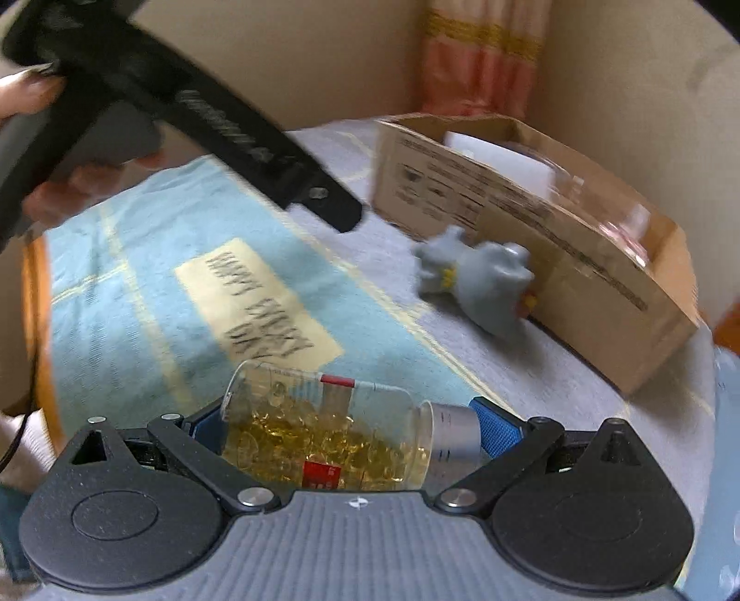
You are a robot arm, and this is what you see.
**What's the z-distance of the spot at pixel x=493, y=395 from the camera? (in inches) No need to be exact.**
Depth: 7 inches.

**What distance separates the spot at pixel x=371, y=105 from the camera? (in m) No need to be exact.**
About 0.66 meters.

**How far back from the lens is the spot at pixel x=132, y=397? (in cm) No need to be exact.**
It's 15 centimeters away.

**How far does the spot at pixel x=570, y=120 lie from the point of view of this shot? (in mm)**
About 676 millimeters from the camera.

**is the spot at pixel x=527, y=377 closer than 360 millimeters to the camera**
Yes

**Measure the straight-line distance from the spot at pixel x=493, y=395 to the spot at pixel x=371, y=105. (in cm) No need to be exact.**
Close to 71 centimeters.

